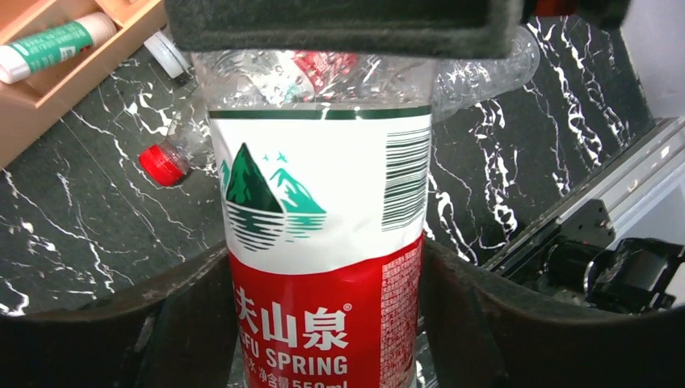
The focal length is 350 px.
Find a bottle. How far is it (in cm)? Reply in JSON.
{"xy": [320, 115], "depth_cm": 7.6}
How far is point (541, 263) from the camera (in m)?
0.44
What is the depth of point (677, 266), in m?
0.32
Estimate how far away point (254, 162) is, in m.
0.08
